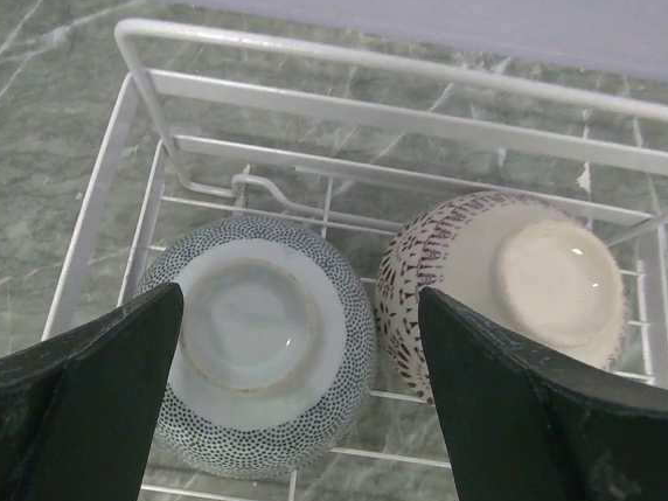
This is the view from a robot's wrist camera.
the rack @ (282, 46) lateral offset: Left 9 mm.
tool tip to the upturned red-speckled bowl @ (514, 286): 79 mm.
the upturned blue-dotted bowl @ (251, 362) fingertip range: 30 mm.
